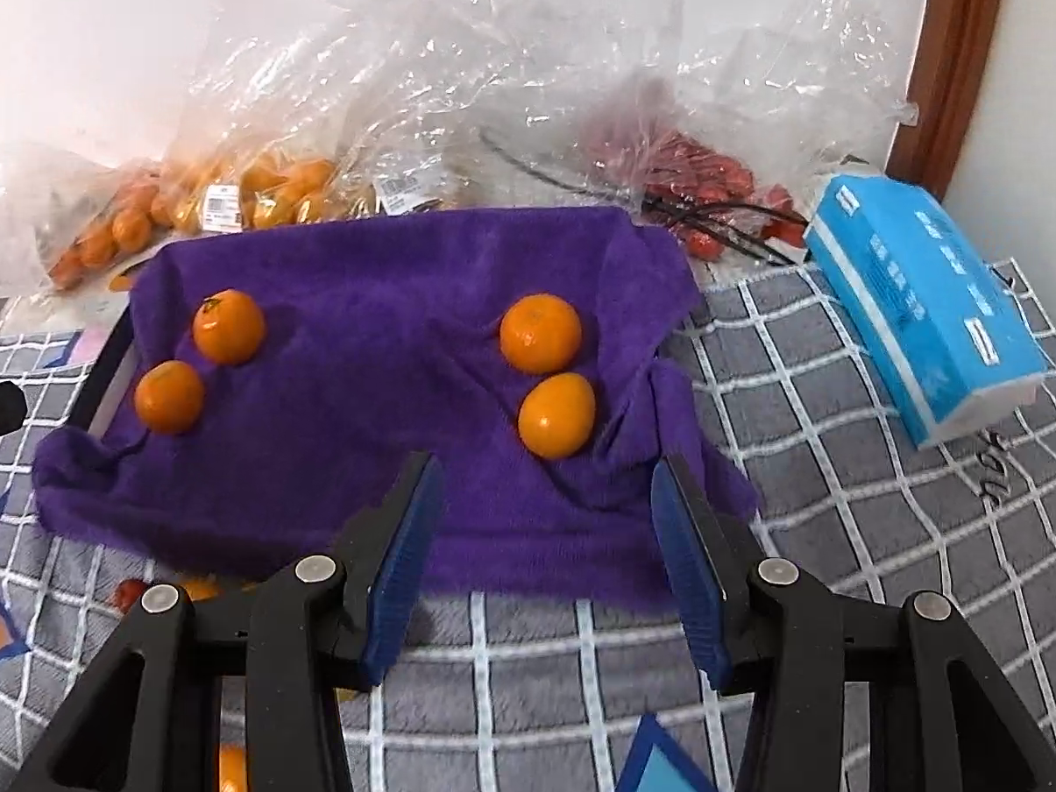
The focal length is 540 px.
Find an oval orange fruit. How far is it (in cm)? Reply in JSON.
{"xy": [538, 336], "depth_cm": 25.6}
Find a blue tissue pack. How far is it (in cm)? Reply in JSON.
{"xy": [942, 328], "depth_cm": 20.5}
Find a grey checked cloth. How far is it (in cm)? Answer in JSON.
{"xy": [490, 747], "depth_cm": 15.4}
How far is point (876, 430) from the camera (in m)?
0.23
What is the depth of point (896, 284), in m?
0.23
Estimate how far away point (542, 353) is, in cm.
25.7
